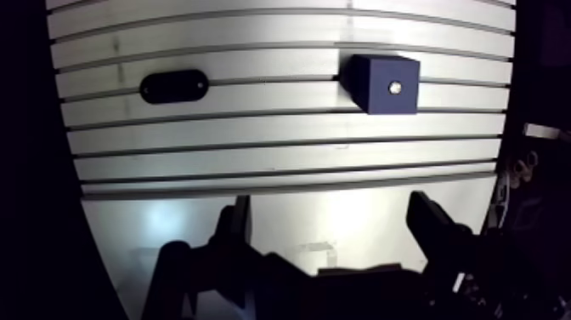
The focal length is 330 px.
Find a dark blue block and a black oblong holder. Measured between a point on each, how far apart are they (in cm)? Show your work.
Dark blue block: at (387, 84), depth ≈ 40.0 cm
Black oblong holder: at (173, 86), depth ≈ 44.2 cm
Gap in the image plane ≈ 29.2 cm
Depth gap = 44.2 - 40.0 = 4.2 cm
Total distance = √(gap in the image plane² + depth gap²) = √(29.2² + 4.2²) = 29.5 cm
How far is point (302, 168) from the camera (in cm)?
52.1
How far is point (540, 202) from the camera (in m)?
1.844
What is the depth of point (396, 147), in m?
0.517
